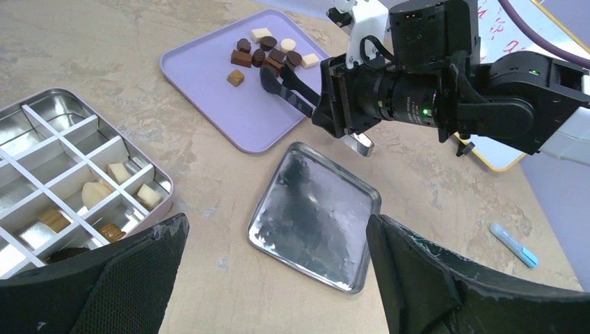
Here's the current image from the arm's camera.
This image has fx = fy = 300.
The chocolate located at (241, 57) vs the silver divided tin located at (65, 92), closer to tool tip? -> silver divided tin
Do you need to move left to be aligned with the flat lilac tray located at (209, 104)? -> Yes
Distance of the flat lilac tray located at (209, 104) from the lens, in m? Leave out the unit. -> 0.466
